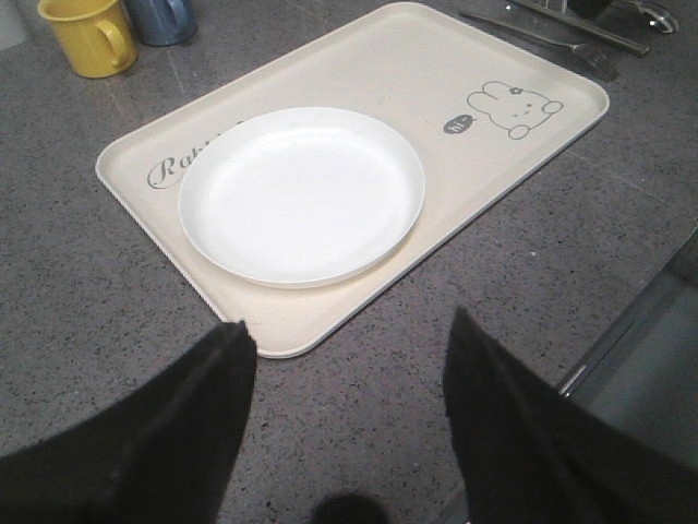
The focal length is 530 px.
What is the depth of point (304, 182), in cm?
42.4
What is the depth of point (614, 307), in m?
0.342
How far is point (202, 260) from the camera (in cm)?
38.1
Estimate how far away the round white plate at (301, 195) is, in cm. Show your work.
Real span: about 18.1 cm
Edges: (180, 197), (423, 197)
Span in pixels = 423 - 180 = 243 px
Depth = focal length * real span / span in pixels = 530 * 18.1 / 243 = 39.5 cm
